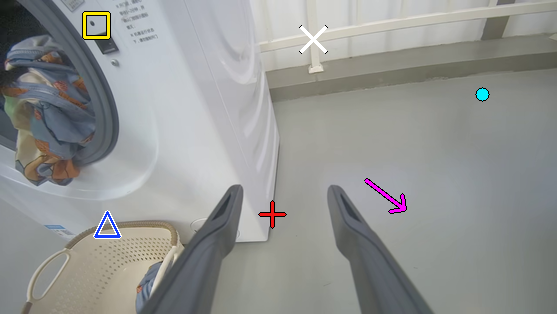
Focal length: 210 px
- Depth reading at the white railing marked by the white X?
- around 978 mm
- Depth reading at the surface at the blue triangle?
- around 462 mm
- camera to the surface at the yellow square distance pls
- around 225 mm
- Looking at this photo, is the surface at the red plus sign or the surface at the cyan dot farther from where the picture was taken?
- the surface at the cyan dot
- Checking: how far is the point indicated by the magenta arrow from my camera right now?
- around 495 mm
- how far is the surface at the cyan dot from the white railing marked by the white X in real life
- around 691 mm
